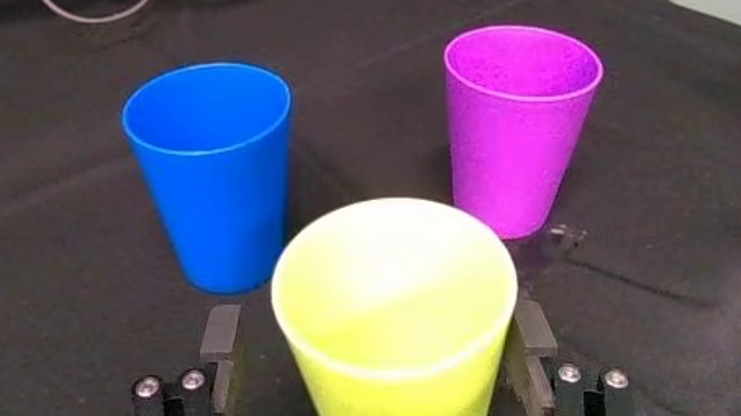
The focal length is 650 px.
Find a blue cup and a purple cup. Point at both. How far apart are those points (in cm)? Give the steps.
Blue cup: at (209, 125), depth ≈ 28.3 cm
Purple cup: at (522, 82), depth ≈ 30.6 cm
Difference across the image ≈ 14.5 cm
Depth difference = 30.6 - 28.3 = 2.3 cm
Straight-line distance = √(difference across the image² + depth difference²) = √(14.5² + 2.3²) = 14.7 cm
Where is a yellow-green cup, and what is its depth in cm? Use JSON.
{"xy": [395, 289], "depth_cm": 18.8}
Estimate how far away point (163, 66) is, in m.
0.439
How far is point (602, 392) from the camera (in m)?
0.148
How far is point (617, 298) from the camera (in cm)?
26.4
